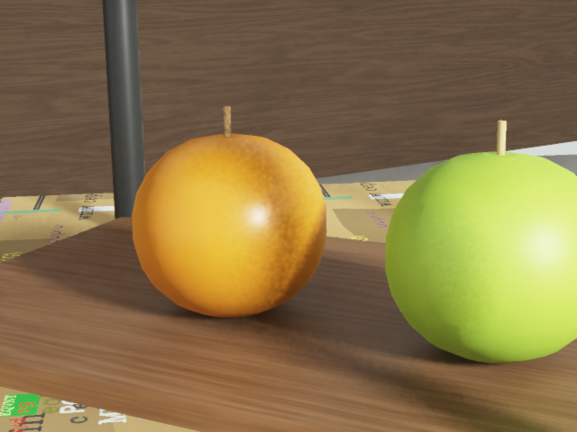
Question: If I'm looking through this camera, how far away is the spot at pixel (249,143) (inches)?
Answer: 13.0

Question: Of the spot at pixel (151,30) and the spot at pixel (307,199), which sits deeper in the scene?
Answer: spot at pixel (151,30)

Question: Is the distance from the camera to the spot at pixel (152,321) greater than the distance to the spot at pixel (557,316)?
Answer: yes

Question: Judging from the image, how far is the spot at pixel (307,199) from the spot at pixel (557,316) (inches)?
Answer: 3.6

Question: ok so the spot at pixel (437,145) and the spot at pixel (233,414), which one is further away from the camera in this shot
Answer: spot at pixel (437,145)

